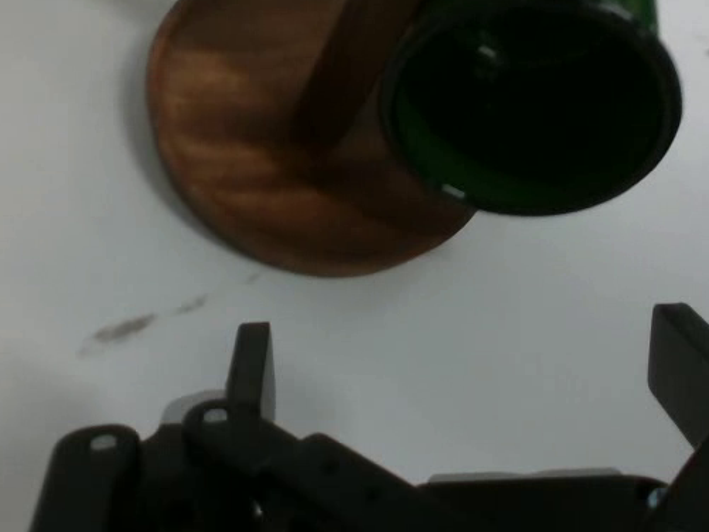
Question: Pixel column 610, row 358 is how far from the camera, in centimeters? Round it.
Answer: Depth: 36 centimeters.

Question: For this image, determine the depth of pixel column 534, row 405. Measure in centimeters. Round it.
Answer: Maybe 34 centimeters.

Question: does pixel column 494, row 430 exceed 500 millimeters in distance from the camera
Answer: No

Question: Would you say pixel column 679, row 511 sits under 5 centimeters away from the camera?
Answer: No

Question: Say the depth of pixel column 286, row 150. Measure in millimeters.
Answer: Estimated at 333 millimeters.

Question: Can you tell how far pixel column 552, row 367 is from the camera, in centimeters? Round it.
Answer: 35 centimeters from the camera.

